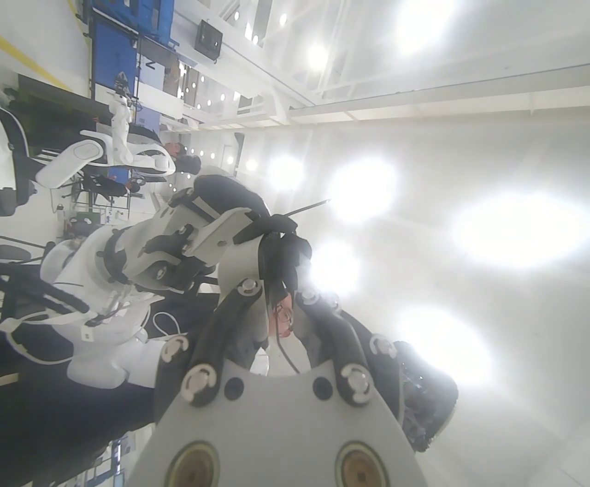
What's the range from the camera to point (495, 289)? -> Looks like 2.817 m.
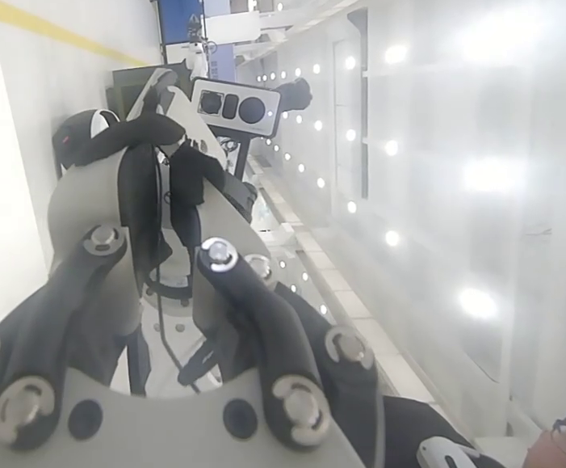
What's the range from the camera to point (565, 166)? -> Looks like 4.584 m.
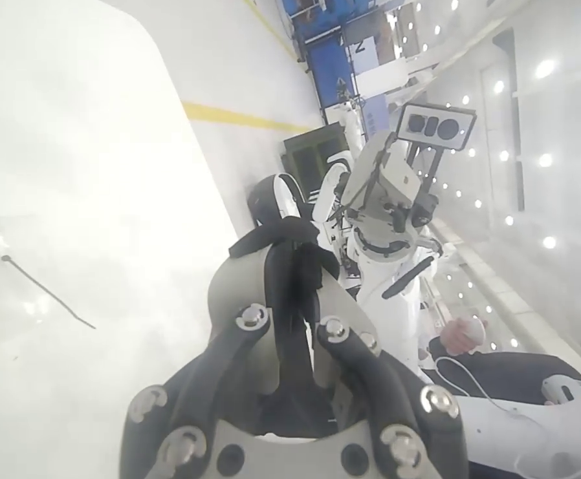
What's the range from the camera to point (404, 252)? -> Looks like 0.330 m.
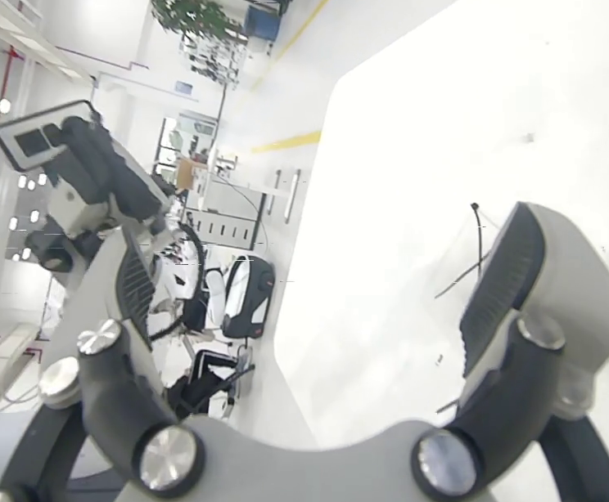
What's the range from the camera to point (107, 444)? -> Looks like 0.070 m.
